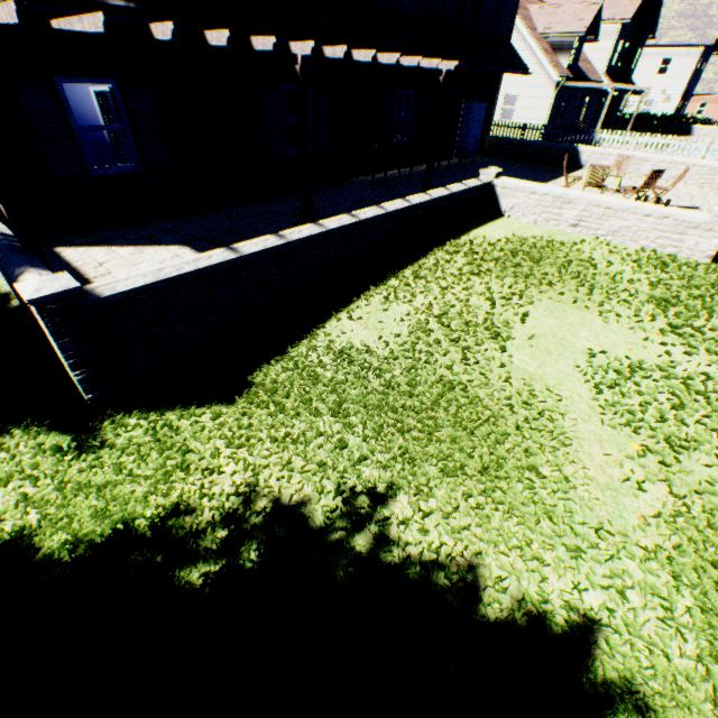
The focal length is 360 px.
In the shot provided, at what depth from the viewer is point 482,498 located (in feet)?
11.7

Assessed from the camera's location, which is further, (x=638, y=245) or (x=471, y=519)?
(x=638, y=245)

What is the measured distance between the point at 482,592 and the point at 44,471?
4.55 m

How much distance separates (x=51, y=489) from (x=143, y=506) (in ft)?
3.61

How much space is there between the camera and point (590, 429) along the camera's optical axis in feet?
13.5

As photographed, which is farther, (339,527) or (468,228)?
(468,228)

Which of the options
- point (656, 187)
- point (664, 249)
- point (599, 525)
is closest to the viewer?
point (599, 525)

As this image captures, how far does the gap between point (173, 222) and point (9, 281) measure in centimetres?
373

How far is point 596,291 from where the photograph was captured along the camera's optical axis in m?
6.44

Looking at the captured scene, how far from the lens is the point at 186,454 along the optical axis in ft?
13.2

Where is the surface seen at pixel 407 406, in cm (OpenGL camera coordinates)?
(60, -58, -438)

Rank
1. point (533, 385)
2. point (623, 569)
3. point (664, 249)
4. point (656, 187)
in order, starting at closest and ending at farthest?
point (623, 569)
point (533, 385)
point (664, 249)
point (656, 187)

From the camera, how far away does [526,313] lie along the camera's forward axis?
18.8 ft

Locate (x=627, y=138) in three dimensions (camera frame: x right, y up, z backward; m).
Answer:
(12.88, 10.56, -17.20)

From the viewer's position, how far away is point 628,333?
5.46 metres

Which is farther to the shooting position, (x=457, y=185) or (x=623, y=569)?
(x=457, y=185)

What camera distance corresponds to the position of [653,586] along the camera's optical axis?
114 inches

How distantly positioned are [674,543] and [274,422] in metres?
3.98

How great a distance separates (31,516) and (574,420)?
5886mm

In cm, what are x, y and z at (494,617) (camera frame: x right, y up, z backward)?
(107, -206, -285)

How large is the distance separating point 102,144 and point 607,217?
49.6ft

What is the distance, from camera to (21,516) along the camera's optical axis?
11.6 feet

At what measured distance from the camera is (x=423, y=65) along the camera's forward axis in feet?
28.5
